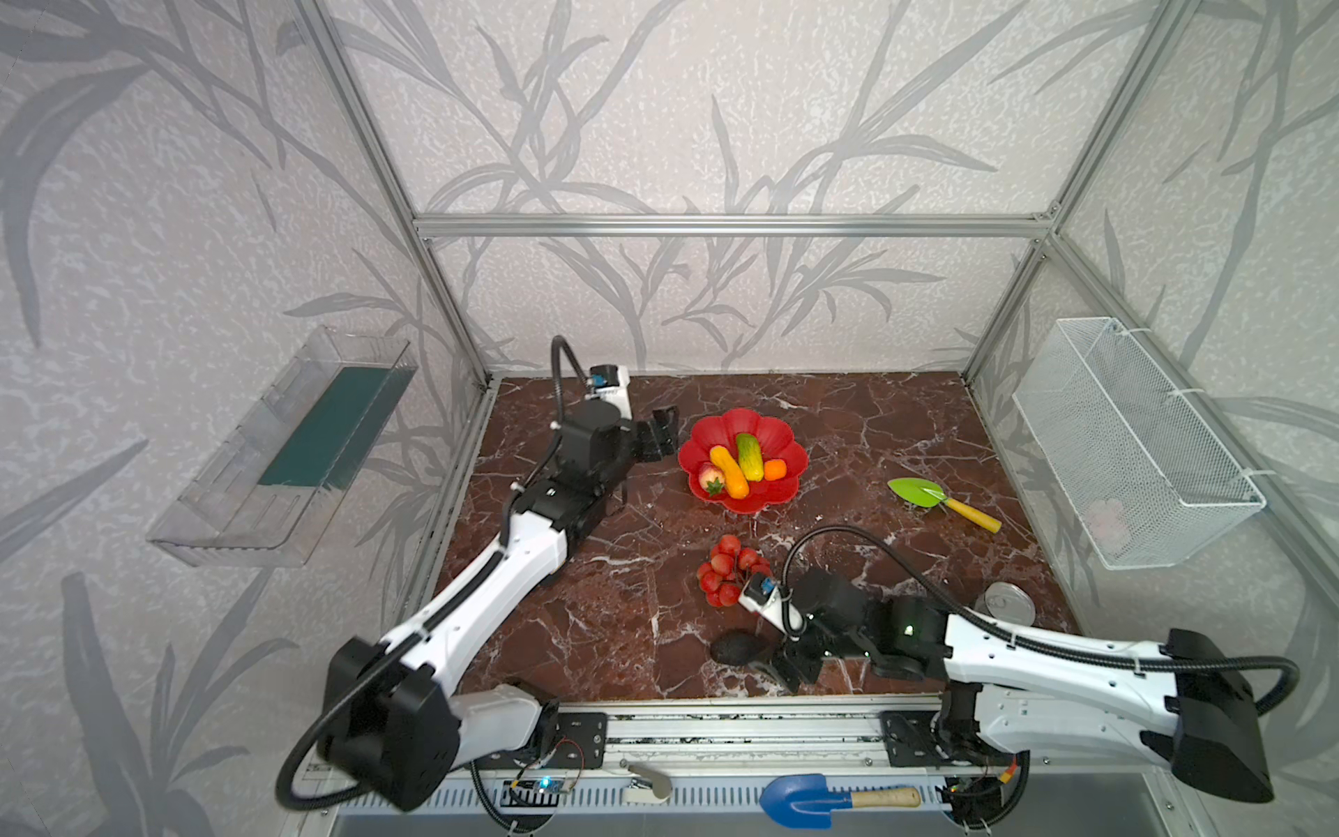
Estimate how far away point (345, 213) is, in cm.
81.4
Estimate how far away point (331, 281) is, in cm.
78.7
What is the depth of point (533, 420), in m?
1.156
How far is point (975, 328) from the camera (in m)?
1.188
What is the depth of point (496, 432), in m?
1.137
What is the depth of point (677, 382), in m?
1.226
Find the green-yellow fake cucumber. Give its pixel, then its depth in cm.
(749, 449), 104.4 cm
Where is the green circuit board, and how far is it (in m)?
(519, 793), 0.742 m
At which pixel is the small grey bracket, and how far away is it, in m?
(648, 785), 0.712 m
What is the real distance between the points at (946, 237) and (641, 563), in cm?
86.6
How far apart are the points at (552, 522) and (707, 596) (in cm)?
41.9
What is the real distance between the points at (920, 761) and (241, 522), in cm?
95.9
